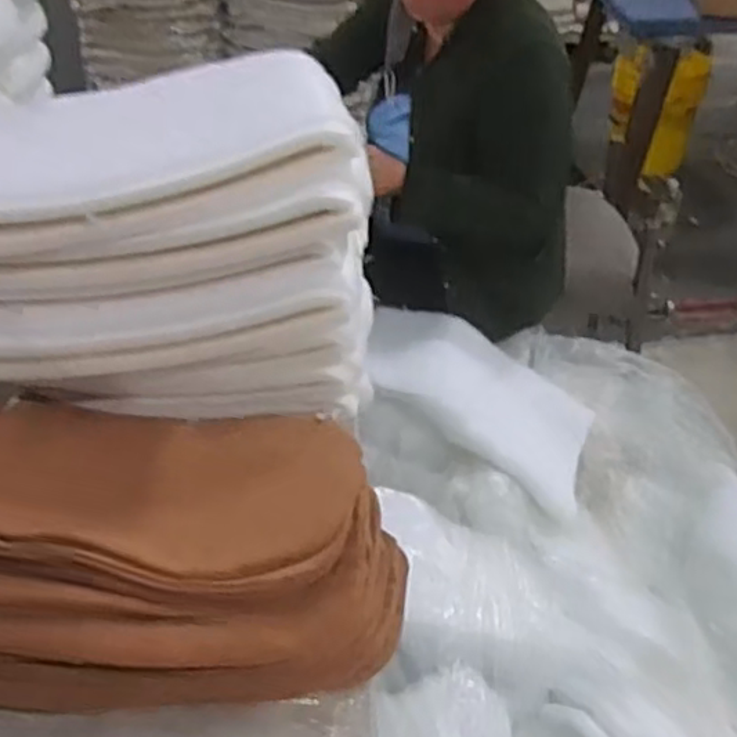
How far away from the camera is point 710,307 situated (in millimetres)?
2385

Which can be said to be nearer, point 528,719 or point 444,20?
point 528,719

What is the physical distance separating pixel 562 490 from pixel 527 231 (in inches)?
19.77

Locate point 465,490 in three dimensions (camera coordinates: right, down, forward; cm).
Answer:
(15.9, 20.2, 136.1)

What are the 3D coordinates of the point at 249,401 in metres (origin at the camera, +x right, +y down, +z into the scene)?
(-0.139, 0.040, 0.969)

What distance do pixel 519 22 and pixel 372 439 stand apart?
2.464ft

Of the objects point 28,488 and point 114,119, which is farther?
point 114,119

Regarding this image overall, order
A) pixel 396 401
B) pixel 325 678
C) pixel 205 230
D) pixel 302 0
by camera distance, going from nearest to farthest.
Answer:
pixel 325 678
pixel 205 230
pixel 396 401
pixel 302 0

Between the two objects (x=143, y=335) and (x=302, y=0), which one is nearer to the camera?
(x=143, y=335)

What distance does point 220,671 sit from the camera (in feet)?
2.333

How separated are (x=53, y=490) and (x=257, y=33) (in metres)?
2.026

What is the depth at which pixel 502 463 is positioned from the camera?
4.925ft

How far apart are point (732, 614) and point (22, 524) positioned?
1132mm

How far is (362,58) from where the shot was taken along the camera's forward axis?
165.4cm

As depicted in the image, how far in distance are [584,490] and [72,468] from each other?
1.115m

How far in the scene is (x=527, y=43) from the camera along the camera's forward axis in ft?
4.791

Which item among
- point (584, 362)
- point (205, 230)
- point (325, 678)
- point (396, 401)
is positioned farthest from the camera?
point (584, 362)

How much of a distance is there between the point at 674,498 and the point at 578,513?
0.711 ft

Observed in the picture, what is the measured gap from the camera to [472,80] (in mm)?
1475

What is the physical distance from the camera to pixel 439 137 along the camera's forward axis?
153.8 cm

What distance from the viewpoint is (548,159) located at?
1.579 m

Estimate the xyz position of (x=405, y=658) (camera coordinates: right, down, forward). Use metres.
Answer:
(0.049, 0.379, 1.064)

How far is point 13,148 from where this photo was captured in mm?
861
